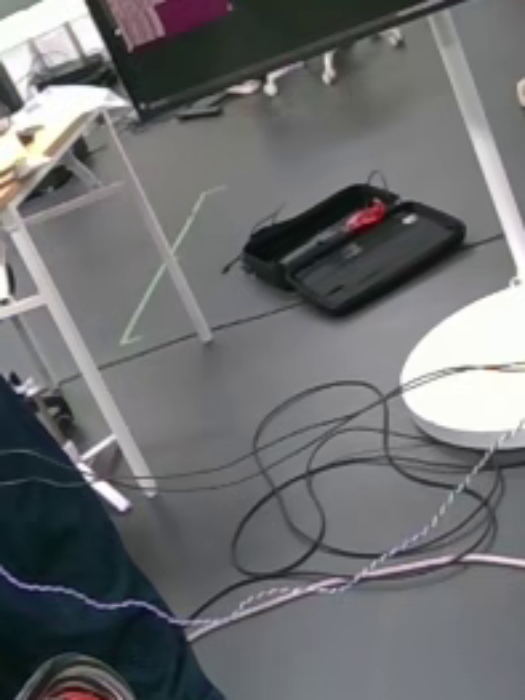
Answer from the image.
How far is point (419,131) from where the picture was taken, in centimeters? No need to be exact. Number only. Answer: 318
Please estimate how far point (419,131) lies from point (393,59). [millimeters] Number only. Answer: 812
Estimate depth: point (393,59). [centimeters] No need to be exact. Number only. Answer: 388
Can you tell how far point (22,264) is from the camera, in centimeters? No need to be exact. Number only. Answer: 213
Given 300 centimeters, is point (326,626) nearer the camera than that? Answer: yes
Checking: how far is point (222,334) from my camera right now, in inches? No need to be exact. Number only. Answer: 99
